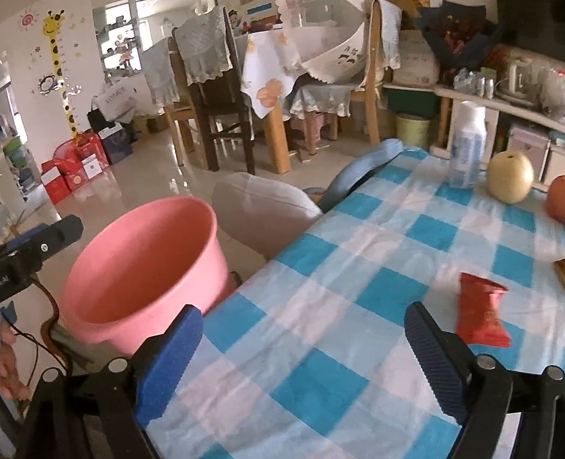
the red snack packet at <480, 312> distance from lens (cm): 17.8
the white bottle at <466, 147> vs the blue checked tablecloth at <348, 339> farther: white bottle
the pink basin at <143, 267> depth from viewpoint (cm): 38.1
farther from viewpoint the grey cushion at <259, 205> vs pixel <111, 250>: grey cushion at <259, 205>
